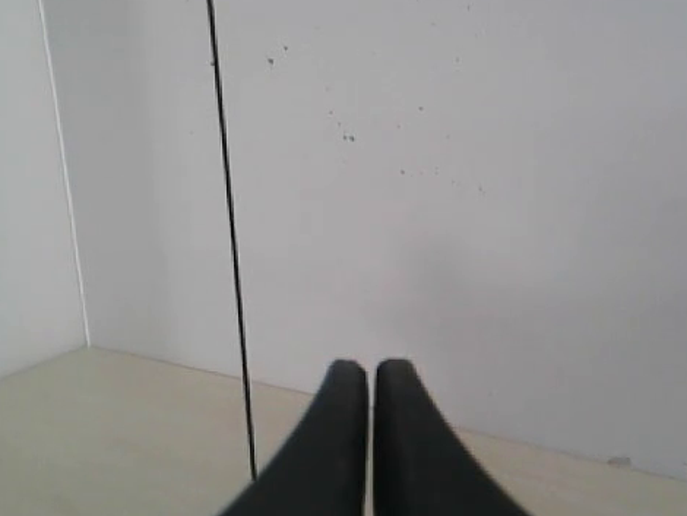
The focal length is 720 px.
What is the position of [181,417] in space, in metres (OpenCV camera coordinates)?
(-0.188, 0.185, 0.867)

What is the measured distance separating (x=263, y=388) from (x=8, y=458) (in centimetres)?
28.7

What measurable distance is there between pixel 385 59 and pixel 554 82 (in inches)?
6.77

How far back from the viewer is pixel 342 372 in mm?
112

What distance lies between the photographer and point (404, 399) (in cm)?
10.1

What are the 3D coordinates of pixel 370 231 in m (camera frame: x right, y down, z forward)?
(0.029, -0.028, 0.766)

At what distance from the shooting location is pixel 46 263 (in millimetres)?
1057

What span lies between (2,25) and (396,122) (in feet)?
1.846

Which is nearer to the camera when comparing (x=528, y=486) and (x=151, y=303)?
(x=528, y=486)

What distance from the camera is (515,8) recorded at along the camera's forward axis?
24.01 inches

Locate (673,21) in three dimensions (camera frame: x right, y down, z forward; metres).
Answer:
(0.256, -0.184, 0.543)

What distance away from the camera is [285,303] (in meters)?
0.868

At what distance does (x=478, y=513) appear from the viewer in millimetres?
74

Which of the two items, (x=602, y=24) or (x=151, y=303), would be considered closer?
(x=602, y=24)

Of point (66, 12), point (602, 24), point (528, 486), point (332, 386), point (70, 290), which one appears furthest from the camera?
point (70, 290)

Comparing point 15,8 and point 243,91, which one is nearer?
point 243,91

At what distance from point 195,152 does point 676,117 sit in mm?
553

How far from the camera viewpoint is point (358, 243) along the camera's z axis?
779 mm

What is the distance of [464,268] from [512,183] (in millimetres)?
103

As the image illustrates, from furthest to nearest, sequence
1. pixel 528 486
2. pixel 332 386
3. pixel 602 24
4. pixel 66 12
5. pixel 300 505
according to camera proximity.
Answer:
pixel 66 12, pixel 528 486, pixel 602 24, pixel 332 386, pixel 300 505

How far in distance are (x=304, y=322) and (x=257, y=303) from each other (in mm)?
72

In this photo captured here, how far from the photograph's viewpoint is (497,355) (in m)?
0.720

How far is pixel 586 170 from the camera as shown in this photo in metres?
0.615
